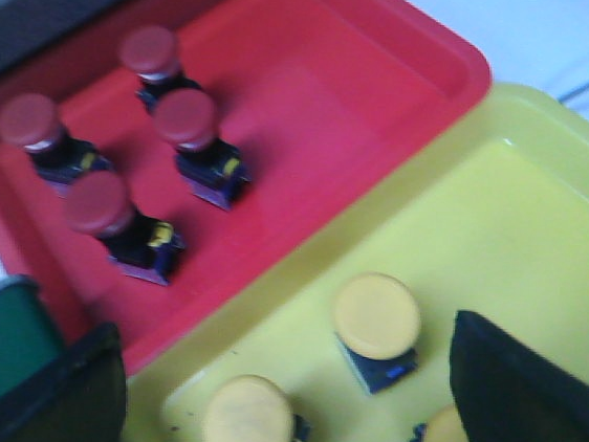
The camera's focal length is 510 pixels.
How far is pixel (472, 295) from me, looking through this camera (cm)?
roughly 30.0 centimetres

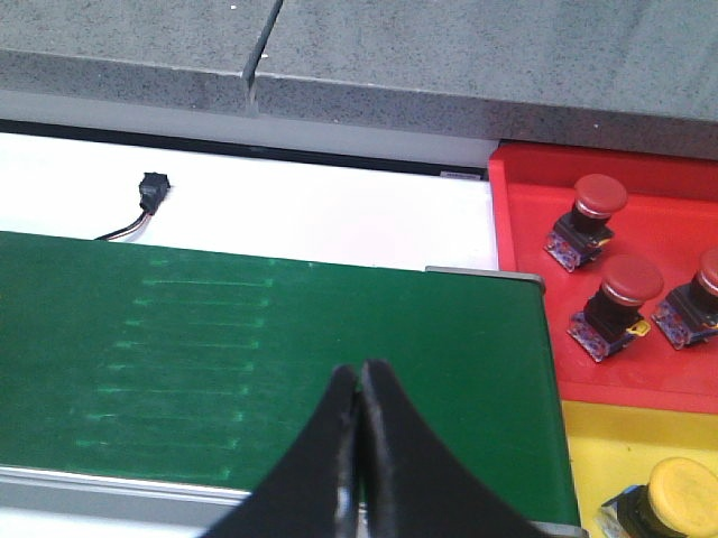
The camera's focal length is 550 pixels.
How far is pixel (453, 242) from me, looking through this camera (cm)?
roughly 47.4 centimetres

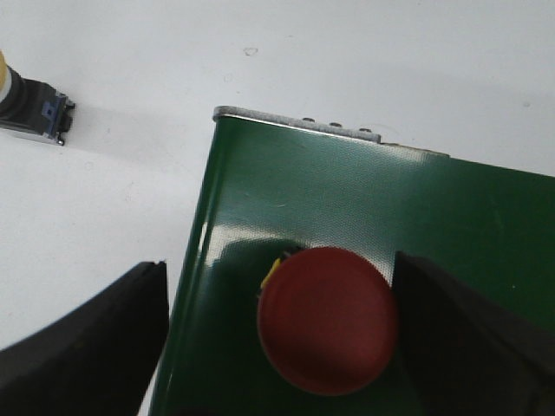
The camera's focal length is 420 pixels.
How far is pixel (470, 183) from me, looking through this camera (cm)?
roughly 19.8 centimetres

